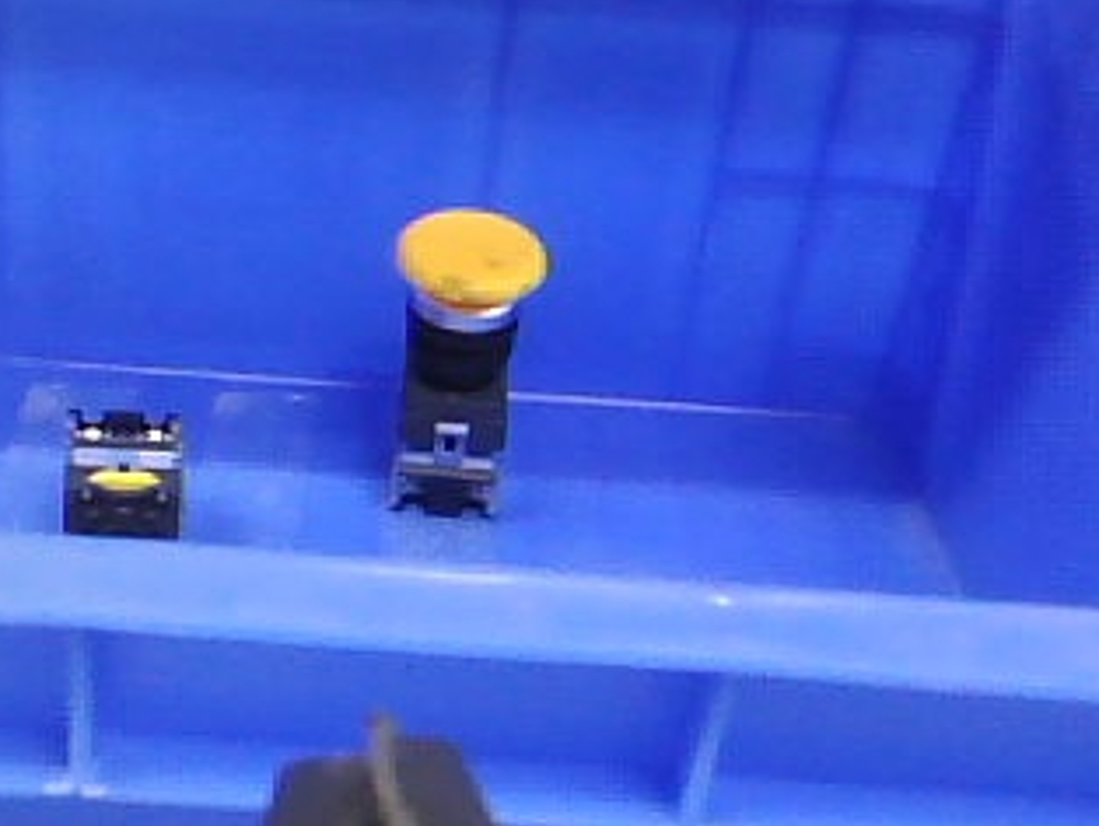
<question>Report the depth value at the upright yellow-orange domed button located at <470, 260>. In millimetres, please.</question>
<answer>The upright yellow-orange domed button located at <470, 260> appears at a camera distance of 420 millimetres.</answer>
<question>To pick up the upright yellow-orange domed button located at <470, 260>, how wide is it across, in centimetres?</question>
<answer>The physical width of the upright yellow-orange domed button located at <470, 260> comes out to 3.7 centimetres.</answer>
